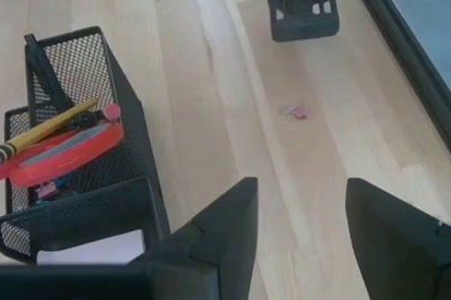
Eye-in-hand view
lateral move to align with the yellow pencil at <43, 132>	0.130m to the left
